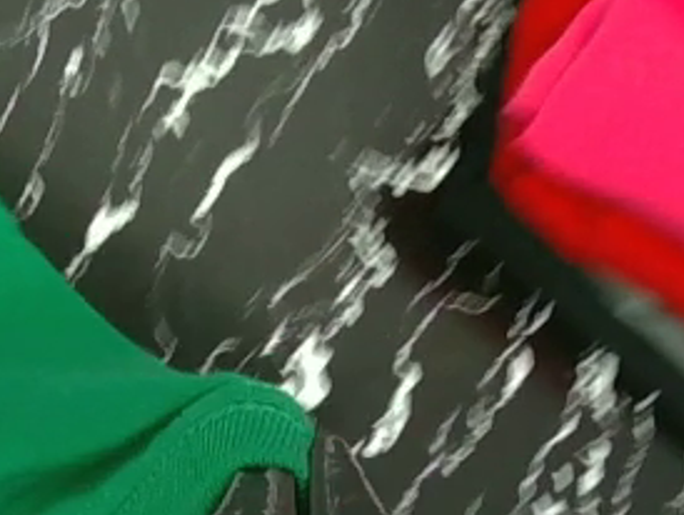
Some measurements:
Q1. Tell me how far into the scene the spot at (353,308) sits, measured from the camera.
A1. 20.6 inches

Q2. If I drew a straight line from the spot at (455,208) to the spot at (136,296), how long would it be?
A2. 7.3 inches

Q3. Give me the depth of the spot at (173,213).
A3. 19.4 inches

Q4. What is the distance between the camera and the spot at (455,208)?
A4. 21.7 inches

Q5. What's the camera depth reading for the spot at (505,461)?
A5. 21.2 inches

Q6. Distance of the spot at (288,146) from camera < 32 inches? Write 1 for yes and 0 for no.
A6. 1

